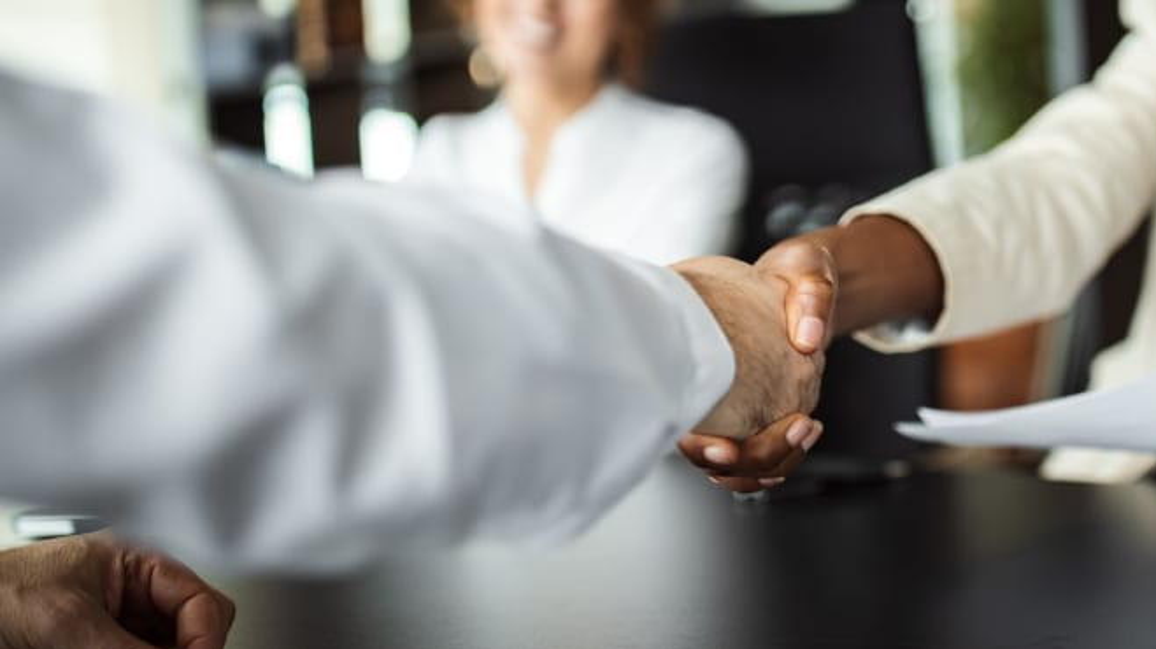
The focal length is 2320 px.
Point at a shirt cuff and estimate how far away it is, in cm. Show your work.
Position in the image: (700, 353)
Opposite edges: (679, 274), (711, 411)
Size in pixels = √((711 − 679)² + (411 − 274)²) = 141 px
Physical size ≈ 7.5 cm
Distance = focal length × physical size / size in pixels = 2320 × 7.5 / 141 = 123.4 cm
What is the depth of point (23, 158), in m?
0.96
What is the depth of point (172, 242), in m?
0.98
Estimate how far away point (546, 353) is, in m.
1.10
